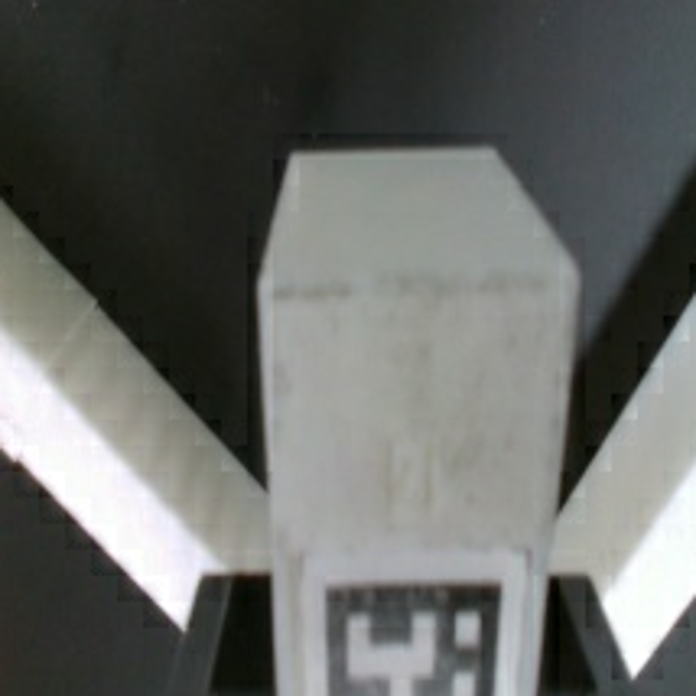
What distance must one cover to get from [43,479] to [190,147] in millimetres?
70

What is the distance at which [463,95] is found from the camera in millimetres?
149

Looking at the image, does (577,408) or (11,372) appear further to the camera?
(577,408)

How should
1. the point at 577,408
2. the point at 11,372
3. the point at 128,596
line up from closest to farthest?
the point at 11,372 < the point at 577,408 < the point at 128,596

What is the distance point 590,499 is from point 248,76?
130mm

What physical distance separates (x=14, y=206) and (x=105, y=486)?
0.062 meters

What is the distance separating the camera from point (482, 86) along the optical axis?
148 mm

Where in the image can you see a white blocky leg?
(411, 336)

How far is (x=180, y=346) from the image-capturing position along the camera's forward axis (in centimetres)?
17.4

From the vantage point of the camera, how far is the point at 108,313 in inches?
6.80

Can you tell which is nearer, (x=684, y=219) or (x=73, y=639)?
(x=684, y=219)

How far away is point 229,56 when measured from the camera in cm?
15.1

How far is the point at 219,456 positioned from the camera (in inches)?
6.45

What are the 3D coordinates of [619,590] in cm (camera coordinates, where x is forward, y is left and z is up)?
(14.9, -7.9, -4.0)

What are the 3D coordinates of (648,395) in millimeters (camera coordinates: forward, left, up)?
(159, -93, -8)

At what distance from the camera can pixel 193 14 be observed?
0.149m

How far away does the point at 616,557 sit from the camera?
0.494ft
